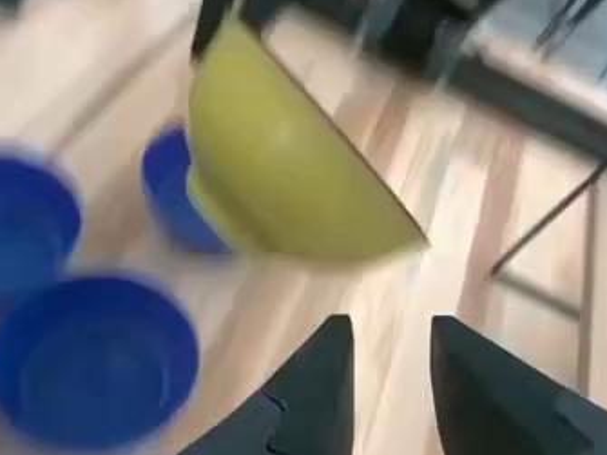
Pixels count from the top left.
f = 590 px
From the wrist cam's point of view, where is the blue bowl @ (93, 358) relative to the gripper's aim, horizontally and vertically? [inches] 6.6 inches to the left, 6.0 inches down
